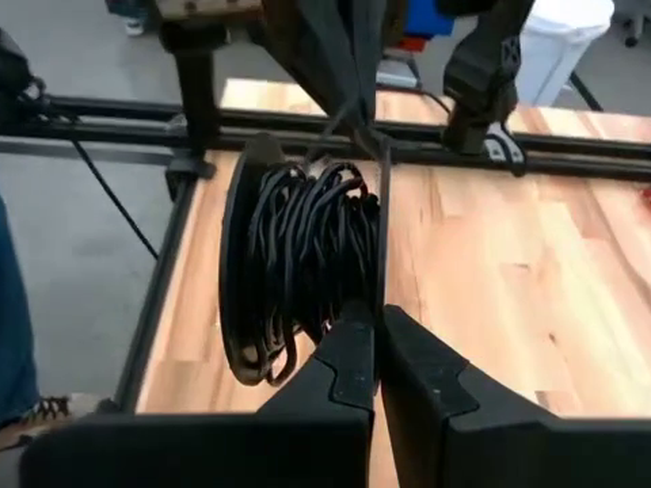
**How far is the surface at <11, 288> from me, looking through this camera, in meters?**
0.716 m.

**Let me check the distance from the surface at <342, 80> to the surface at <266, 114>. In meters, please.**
0.494 m.

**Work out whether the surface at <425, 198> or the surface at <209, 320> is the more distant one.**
The surface at <425, 198>.

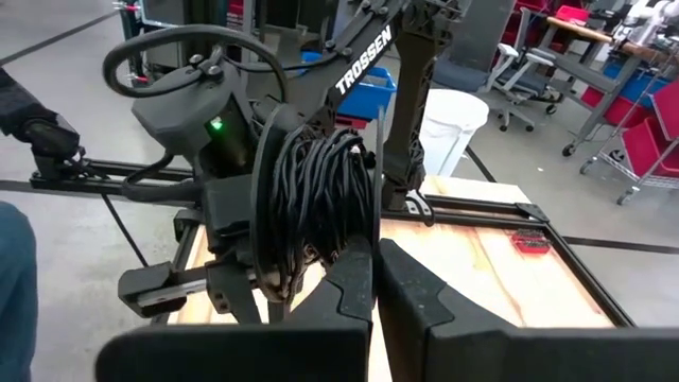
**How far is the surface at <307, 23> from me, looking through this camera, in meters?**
3.182 m.

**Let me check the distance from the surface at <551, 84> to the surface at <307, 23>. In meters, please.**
2.578 m.

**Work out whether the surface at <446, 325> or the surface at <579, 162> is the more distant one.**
The surface at <579, 162>.

